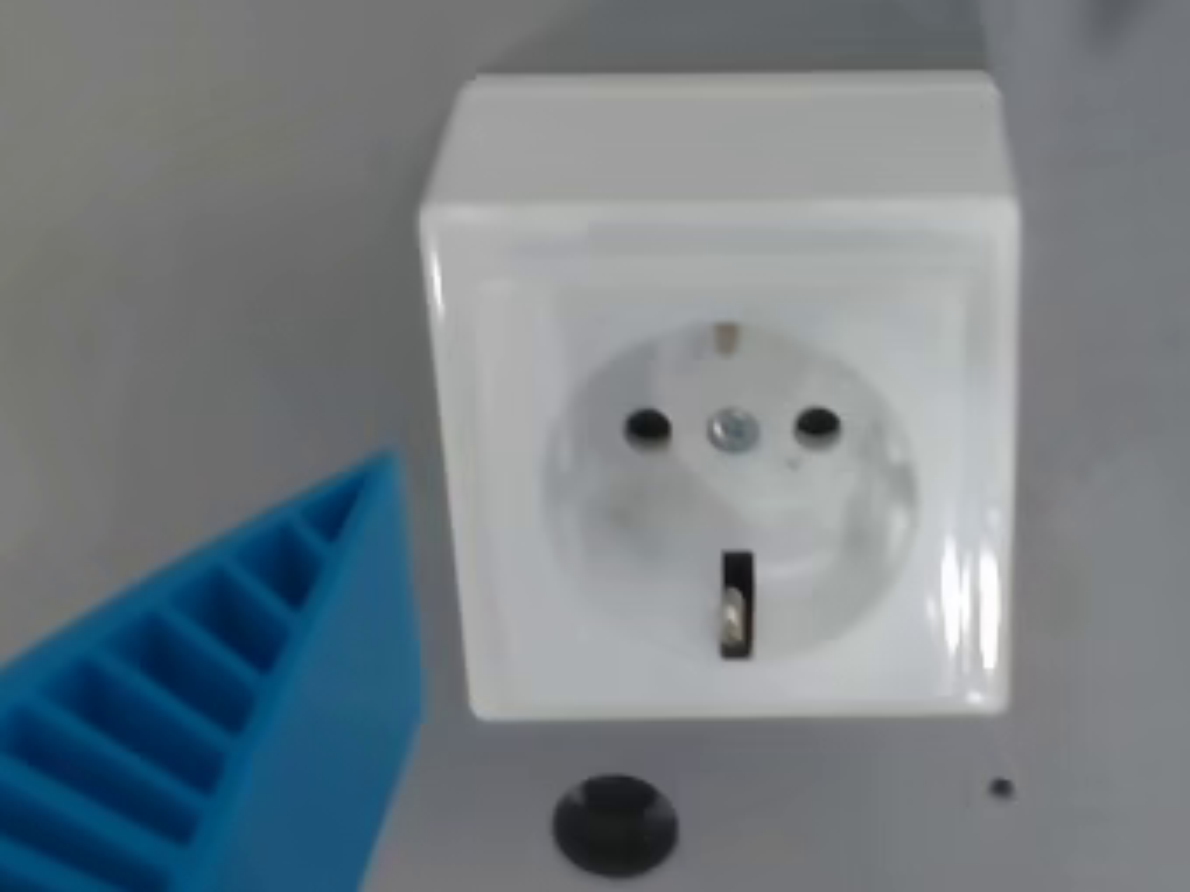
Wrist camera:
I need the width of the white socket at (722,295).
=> 6.0 centimetres.
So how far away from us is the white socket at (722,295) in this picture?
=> 21.7 centimetres.
